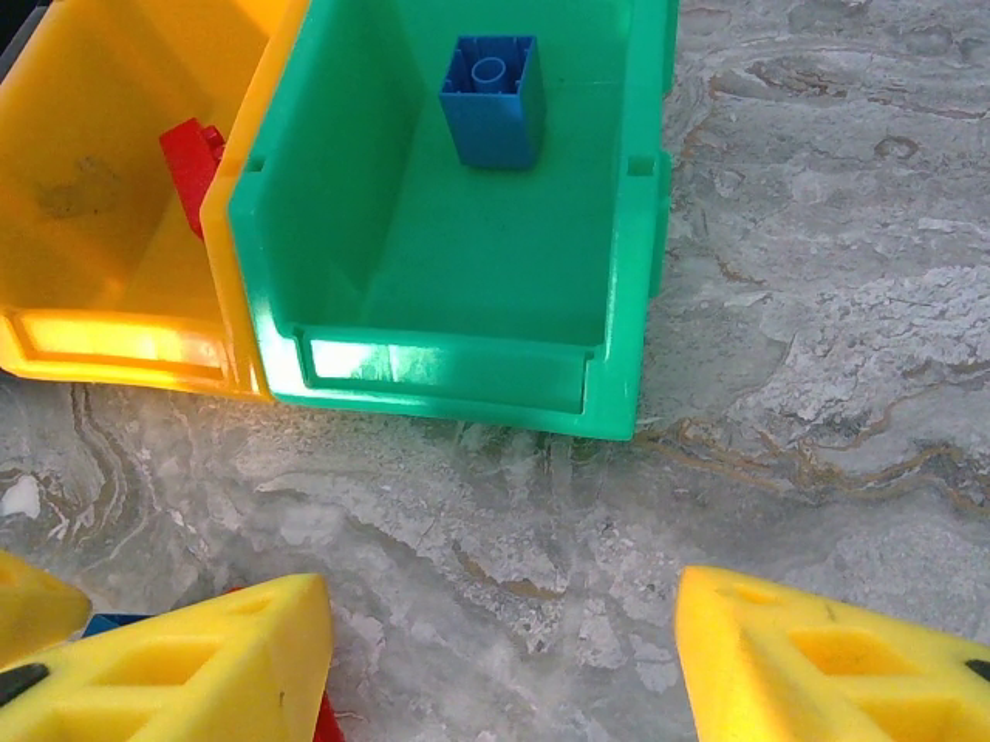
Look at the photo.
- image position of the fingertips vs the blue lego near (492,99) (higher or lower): lower
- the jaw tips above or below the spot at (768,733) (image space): above
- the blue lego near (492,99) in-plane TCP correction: left by 0.2 cm, then up by 6.8 cm
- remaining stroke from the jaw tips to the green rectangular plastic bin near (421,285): 16.6 cm
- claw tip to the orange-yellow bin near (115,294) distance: 25.5 cm
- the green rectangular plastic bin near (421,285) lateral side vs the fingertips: left
